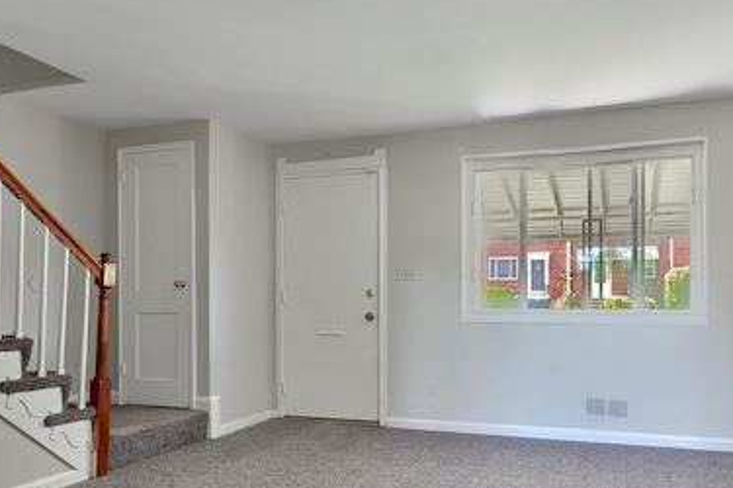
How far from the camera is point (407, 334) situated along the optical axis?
435 cm

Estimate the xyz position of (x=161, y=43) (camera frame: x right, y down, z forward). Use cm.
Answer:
(-102, -101, 308)

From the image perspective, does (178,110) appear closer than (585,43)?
No

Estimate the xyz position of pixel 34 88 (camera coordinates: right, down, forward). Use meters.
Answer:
(-2.06, -0.97, 3.90)

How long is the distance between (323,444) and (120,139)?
2.87 meters

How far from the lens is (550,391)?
3.84m

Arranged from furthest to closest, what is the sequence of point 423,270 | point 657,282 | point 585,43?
point 423,270, point 657,282, point 585,43

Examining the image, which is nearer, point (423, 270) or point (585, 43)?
point (585, 43)

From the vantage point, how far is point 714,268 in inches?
135

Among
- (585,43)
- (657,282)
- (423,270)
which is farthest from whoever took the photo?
(423,270)

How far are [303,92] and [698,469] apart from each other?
337cm

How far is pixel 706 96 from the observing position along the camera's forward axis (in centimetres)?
343

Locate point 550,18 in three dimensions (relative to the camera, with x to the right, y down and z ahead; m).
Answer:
(0.87, -1.05, 2.56)

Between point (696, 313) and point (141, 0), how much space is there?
3638mm

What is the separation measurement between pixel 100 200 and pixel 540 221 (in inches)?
136

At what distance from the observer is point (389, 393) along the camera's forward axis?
439 cm

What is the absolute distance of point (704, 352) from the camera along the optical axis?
11.2 ft

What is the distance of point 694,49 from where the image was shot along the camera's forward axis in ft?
9.07

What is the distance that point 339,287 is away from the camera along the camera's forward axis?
4.61 m

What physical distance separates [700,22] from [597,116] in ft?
4.48

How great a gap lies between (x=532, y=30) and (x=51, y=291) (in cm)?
376

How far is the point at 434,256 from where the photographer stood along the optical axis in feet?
14.1
